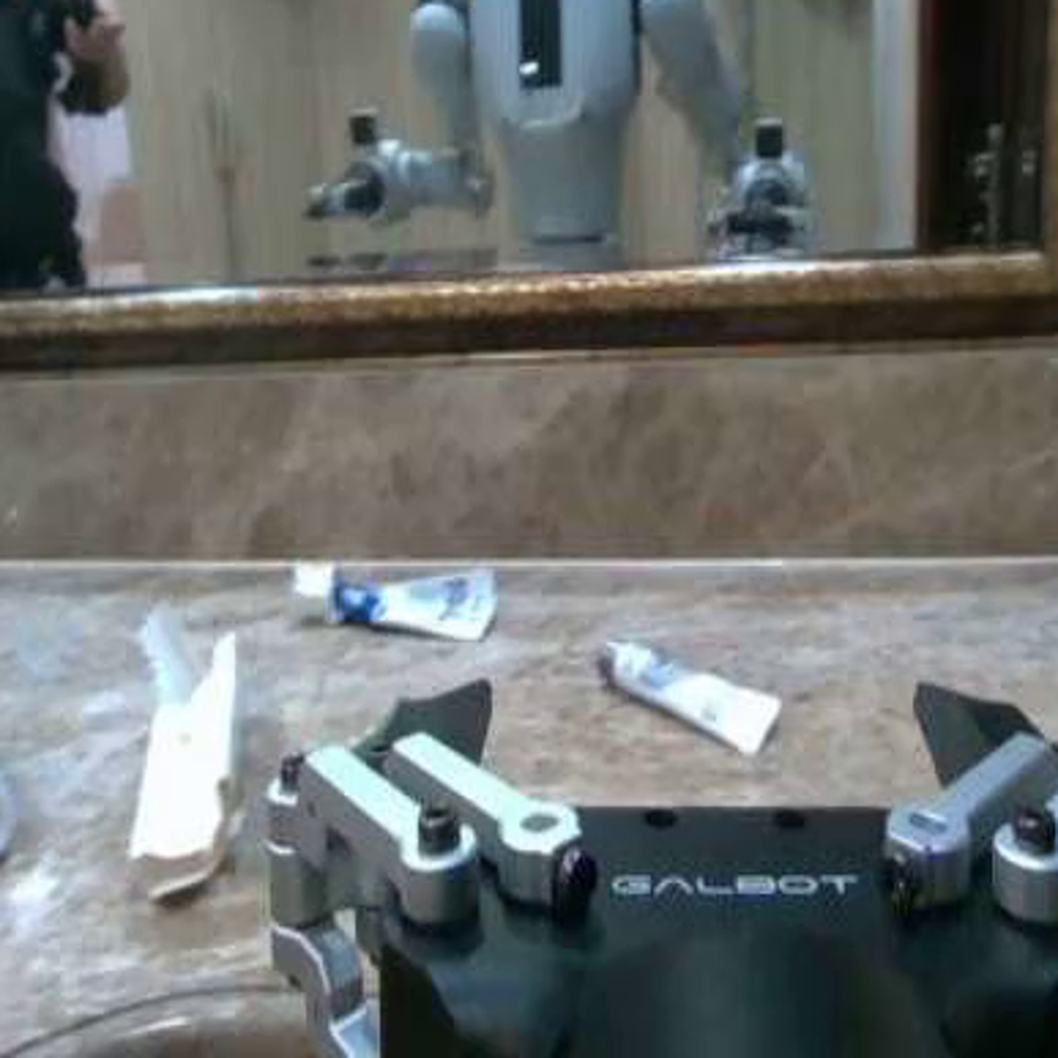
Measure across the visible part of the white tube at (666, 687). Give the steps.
Physical size: about 11.2 cm
Edges: (599, 661), (771, 730)
Apparent size = sqrt((771 - 599)^2 + (730 - 661)^2) = 185 px
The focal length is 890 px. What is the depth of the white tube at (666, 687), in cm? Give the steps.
Depth = focal length * physical size / apparent size = 890 * 11.2 / 185 = 53.9 cm
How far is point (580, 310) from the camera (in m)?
0.656
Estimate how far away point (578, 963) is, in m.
0.113
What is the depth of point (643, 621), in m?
0.622
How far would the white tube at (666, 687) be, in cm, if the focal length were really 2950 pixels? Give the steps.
Depth = focal length * physical size / apparent size = 2950 * 11.2 / 185 = 178.6 cm
